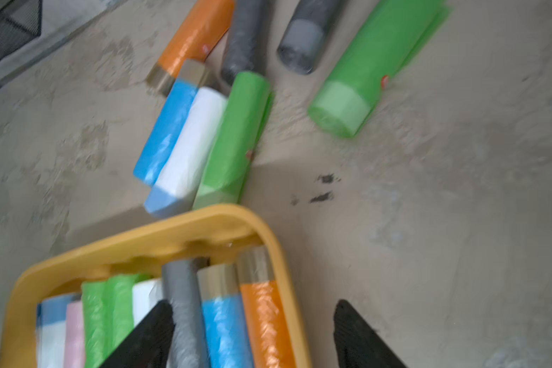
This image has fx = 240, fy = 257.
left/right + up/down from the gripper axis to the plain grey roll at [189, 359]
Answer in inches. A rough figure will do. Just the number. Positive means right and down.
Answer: -2, 5
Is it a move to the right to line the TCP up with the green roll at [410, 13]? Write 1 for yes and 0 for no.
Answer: 1
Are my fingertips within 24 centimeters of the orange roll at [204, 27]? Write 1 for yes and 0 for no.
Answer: 0
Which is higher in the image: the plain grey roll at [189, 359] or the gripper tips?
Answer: the gripper tips
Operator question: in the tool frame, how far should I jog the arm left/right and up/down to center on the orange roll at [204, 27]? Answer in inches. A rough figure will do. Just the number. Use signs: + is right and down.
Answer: -3, -5
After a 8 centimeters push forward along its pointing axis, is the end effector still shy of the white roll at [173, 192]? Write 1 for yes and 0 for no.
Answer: 1
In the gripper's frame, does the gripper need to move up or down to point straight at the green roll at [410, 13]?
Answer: up
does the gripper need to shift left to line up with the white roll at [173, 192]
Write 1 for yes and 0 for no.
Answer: 1
